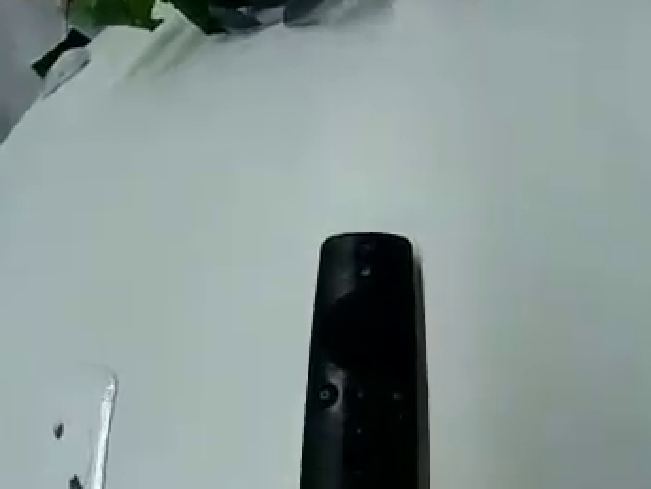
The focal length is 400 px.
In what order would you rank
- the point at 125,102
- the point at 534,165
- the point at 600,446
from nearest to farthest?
the point at 600,446 < the point at 534,165 < the point at 125,102

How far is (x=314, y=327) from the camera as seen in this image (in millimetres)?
141

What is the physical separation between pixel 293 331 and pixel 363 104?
0.156m

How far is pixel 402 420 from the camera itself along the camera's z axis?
0.374ft

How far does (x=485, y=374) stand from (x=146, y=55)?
55.7 cm

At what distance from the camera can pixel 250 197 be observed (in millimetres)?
223

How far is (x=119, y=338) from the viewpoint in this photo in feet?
0.638

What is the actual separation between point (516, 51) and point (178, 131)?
0.264m

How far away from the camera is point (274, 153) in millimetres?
241

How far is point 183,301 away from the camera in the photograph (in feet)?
0.638

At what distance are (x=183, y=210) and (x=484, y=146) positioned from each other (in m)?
0.177

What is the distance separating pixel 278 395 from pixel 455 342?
0.243 feet

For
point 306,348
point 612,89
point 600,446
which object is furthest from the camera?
point 612,89

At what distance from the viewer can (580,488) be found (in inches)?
3.90

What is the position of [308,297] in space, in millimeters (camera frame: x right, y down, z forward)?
(-7, 23, 175)

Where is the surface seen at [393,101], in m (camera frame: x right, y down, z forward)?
(0.041, -0.093, 0.243)

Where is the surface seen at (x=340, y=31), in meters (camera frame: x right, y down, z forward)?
(0.009, -0.197, 0.329)

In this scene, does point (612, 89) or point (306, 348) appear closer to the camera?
point (306, 348)

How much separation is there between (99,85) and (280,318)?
1.673ft

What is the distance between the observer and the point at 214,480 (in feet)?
0.452

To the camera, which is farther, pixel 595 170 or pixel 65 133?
pixel 65 133

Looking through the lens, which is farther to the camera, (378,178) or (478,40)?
(478,40)

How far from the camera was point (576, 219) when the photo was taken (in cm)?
16.1
